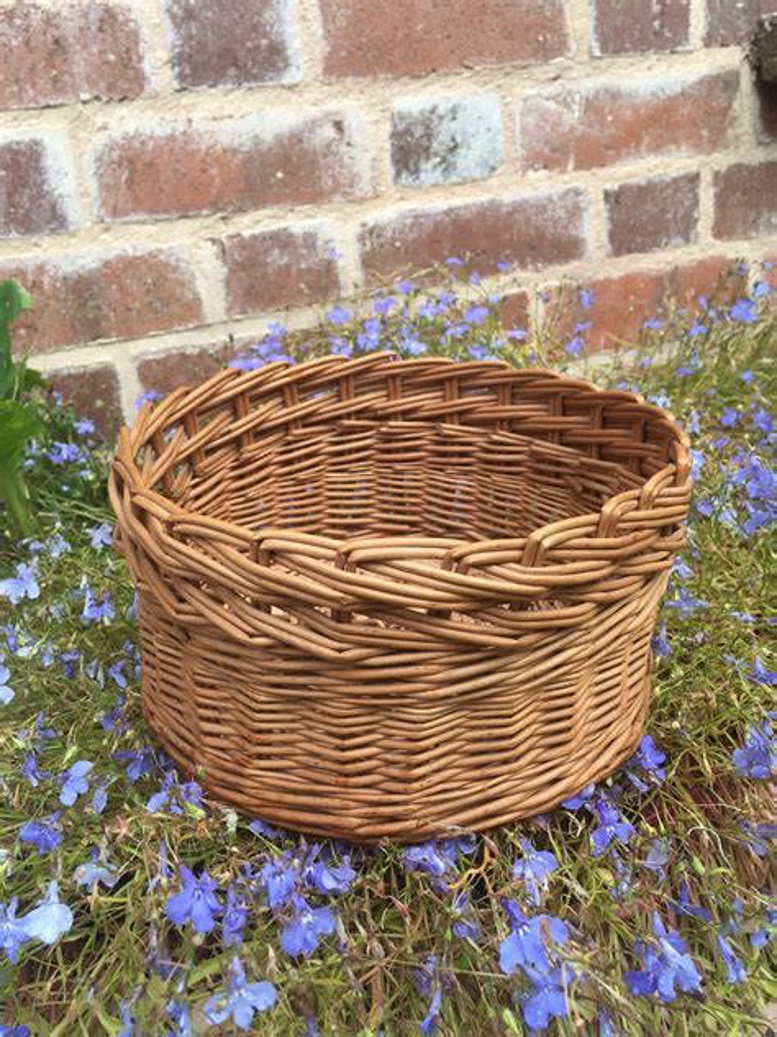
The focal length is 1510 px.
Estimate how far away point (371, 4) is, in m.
1.063
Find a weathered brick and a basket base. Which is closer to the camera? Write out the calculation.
Weathered brick: at (231, 164), depth ≈ 106.0 cm
Basket base: at (418, 826), depth ≈ 72.4 cm
Depths: 72.4 < 106.0
Closer: basket base
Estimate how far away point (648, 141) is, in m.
1.212
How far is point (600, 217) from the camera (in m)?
1.217
